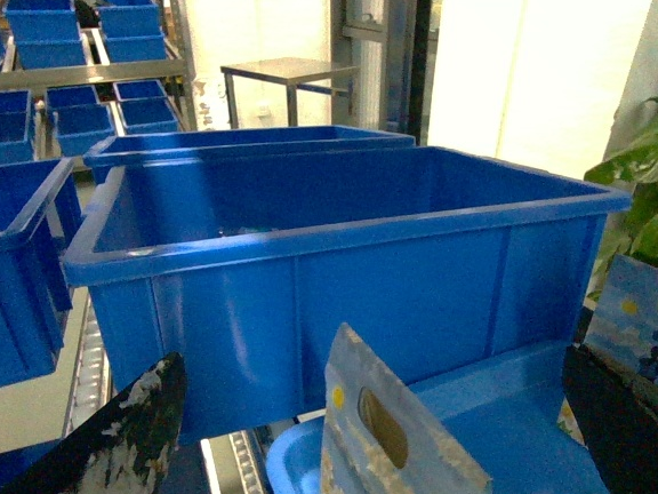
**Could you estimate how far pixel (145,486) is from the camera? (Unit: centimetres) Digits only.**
8.1

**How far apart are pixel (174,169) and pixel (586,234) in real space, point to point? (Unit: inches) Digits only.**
18.8

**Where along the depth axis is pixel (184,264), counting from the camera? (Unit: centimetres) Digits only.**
29.2

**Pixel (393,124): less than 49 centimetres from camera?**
No

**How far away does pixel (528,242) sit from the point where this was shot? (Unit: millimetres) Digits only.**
404

